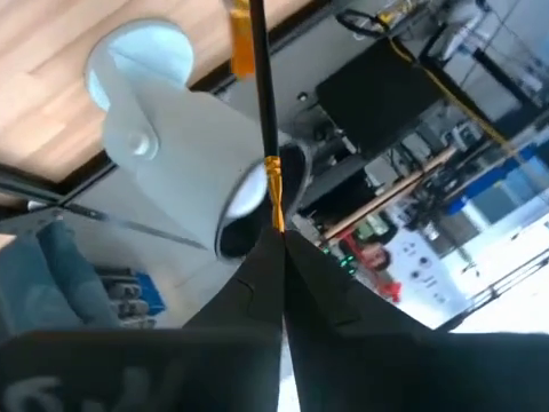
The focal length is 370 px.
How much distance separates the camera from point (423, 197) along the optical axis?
2892mm

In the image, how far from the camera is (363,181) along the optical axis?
2.73 metres

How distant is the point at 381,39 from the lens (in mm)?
2392

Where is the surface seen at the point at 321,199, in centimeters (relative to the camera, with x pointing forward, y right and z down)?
(271.5, 34.0, -4.6)

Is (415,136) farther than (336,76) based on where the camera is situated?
Yes

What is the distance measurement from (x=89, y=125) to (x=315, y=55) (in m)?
2.01

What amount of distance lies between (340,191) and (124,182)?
1.49m

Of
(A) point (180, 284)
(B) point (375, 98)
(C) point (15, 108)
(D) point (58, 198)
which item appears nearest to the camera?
(C) point (15, 108)

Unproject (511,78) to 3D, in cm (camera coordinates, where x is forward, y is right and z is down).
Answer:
(278.9, 172.8, -93.1)

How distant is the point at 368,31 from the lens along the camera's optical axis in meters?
2.05

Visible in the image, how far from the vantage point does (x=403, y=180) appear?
100.62 inches

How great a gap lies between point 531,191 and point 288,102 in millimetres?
3015

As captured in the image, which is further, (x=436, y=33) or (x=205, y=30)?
(x=436, y=33)

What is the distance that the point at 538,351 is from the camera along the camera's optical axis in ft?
0.12

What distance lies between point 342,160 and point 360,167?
0.451ft

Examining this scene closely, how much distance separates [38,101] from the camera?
30.3cm

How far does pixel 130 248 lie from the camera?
9.678ft
